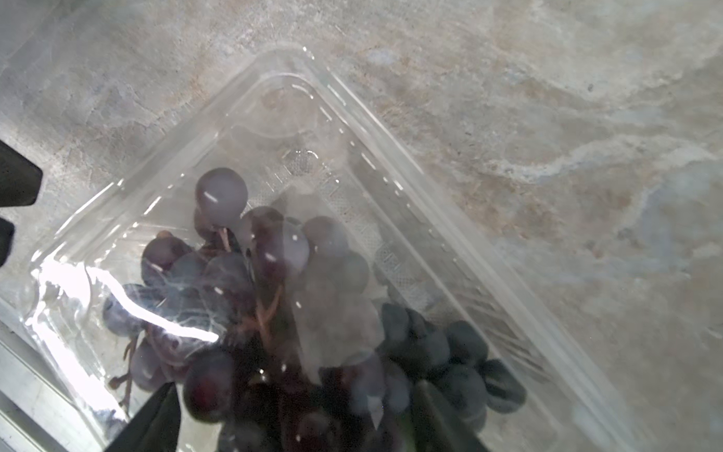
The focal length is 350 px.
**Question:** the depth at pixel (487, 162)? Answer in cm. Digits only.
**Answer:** 19.0

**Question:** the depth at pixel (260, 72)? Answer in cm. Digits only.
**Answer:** 18.4

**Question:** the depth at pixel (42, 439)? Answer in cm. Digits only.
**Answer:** 18.0

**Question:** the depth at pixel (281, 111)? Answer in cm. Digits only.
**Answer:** 18.5

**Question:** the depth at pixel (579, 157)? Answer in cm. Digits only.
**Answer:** 19.2

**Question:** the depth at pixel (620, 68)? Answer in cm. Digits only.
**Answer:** 19.2

